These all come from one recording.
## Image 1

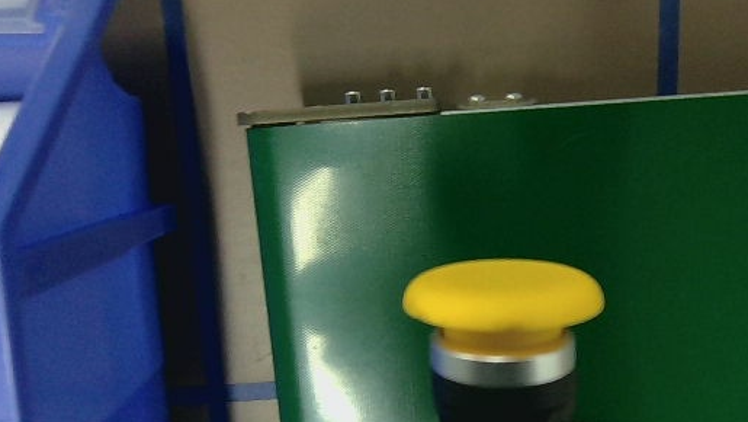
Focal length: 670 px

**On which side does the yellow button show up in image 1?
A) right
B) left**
A

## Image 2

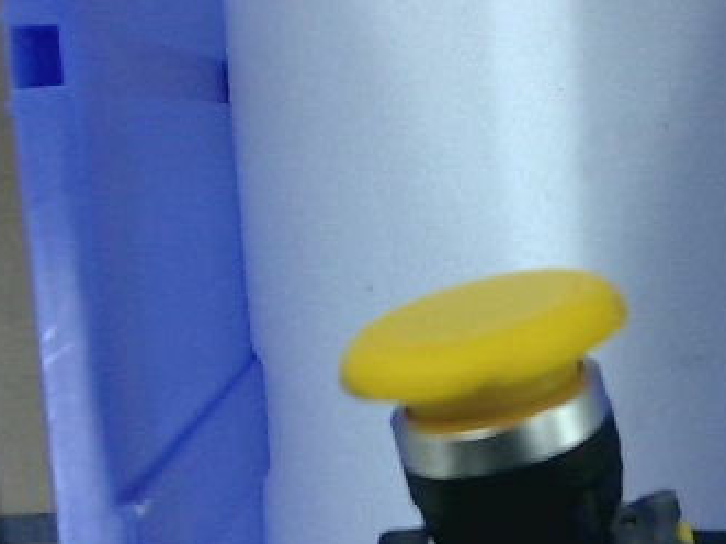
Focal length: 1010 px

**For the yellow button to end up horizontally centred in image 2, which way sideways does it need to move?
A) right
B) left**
B

